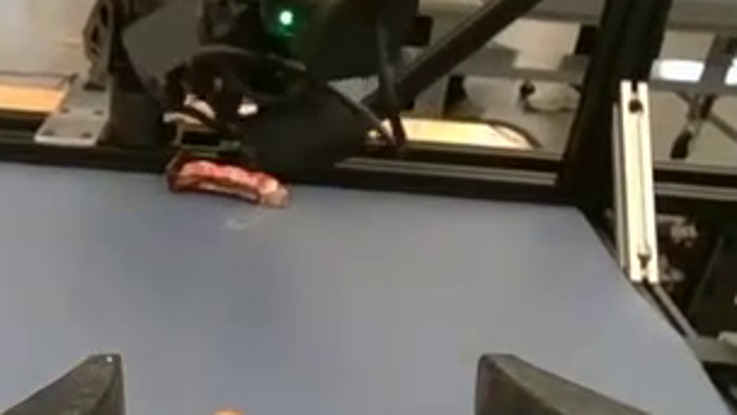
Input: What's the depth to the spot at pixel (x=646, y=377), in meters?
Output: Roughly 0.47 meters.
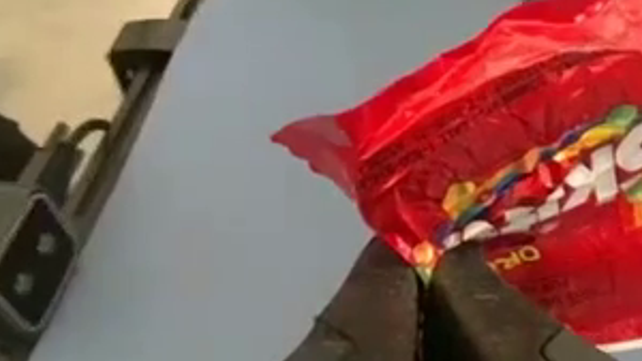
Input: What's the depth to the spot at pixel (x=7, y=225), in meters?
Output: Roughly 0.26 meters.
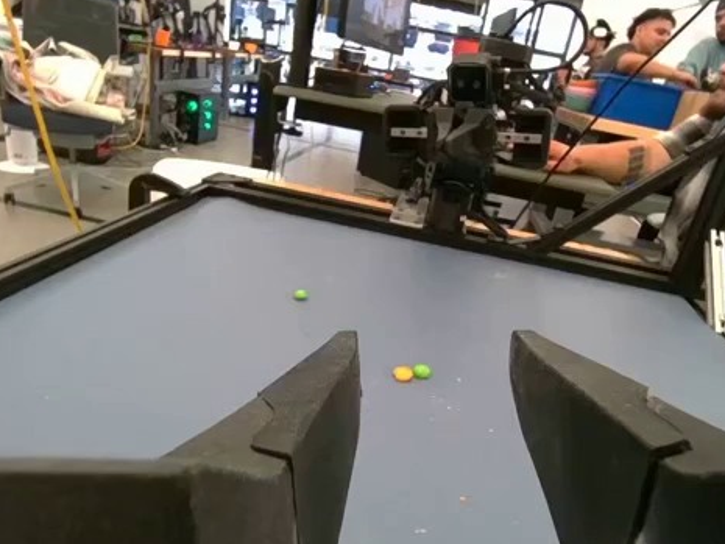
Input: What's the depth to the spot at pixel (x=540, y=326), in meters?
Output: Roughly 0.54 meters.
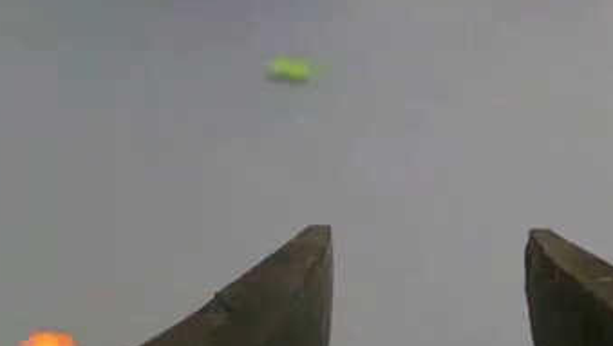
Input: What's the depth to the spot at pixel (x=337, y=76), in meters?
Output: Roughly 0.31 meters.
